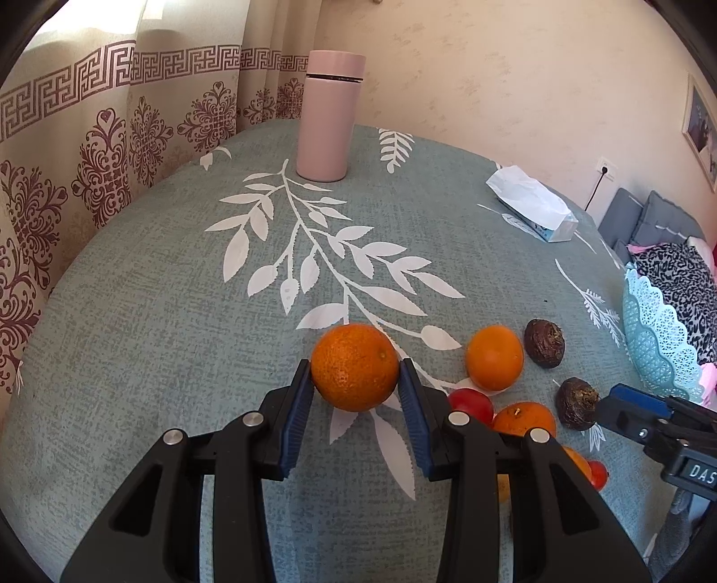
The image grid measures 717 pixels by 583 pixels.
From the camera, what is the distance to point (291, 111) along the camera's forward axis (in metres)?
0.640

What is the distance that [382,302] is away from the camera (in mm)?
188

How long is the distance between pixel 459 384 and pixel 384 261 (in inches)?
4.36

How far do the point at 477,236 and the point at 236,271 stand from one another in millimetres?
240

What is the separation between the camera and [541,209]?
0.298 metres

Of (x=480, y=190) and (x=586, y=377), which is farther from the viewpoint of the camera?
(x=480, y=190)

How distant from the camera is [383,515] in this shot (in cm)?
9.5

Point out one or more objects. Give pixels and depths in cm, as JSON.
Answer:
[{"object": "tissue pack", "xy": [533, 211], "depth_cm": 30.3}, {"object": "pink flask", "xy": [330, 117], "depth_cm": 25.2}]

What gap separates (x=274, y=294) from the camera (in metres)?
0.173

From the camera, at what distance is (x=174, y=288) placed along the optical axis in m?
0.151

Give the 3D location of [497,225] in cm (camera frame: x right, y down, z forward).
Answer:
(17.8, -8.9, 30.7)

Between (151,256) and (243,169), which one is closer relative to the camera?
(151,256)

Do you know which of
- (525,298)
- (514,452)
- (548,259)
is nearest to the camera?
(514,452)

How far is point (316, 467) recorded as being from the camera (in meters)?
0.107

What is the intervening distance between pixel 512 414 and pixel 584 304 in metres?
0.229

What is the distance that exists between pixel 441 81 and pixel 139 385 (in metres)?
1.241

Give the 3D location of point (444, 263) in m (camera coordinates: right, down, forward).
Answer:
(0.077, -0.028, 0.230)

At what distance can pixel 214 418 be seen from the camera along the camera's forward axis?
111 mm
